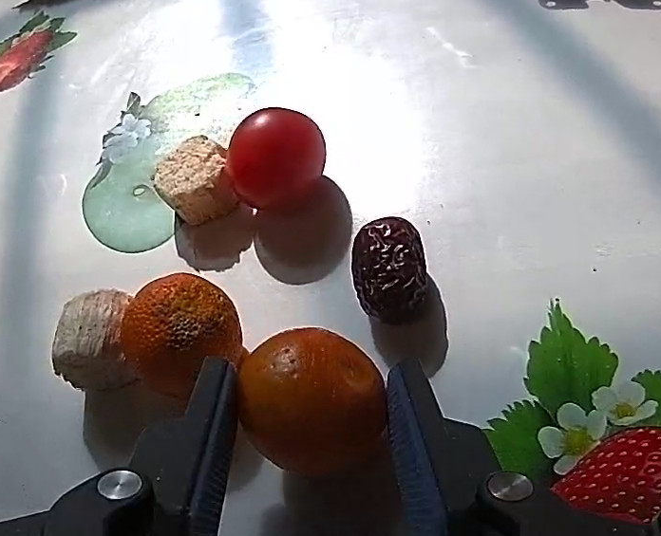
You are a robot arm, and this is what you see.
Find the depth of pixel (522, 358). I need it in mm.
136 mm.
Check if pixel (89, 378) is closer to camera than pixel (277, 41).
Yes.
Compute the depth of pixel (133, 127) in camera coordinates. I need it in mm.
222 mm.
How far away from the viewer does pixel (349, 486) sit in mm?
129 mm.
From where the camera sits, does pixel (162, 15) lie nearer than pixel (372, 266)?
No.
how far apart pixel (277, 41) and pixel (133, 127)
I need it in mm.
72 mm.
